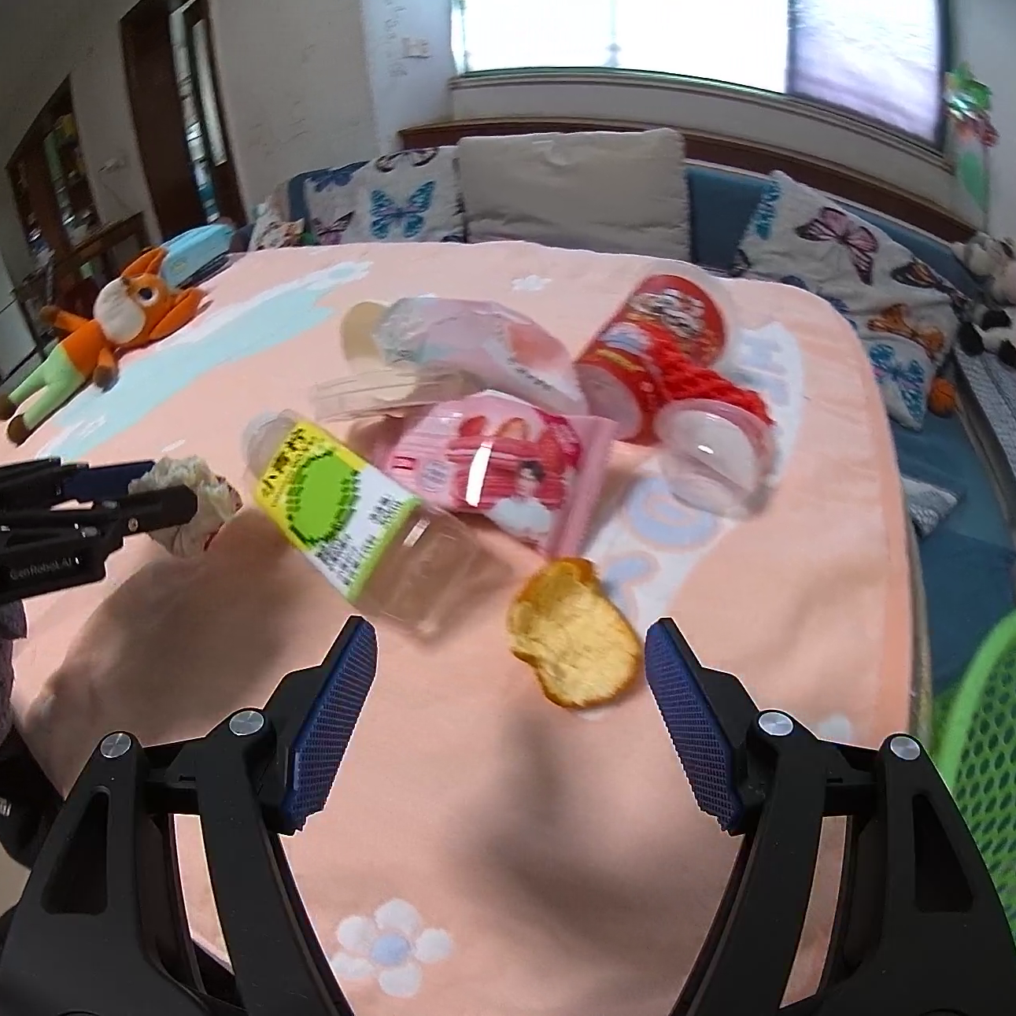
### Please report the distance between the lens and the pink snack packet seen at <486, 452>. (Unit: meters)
0.231

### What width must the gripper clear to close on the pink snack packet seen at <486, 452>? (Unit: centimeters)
5.9

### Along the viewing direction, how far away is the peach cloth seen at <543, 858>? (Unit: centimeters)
14.1

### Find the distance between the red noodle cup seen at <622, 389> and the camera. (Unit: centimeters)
25.8

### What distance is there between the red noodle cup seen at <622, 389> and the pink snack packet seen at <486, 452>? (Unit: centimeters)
8.7

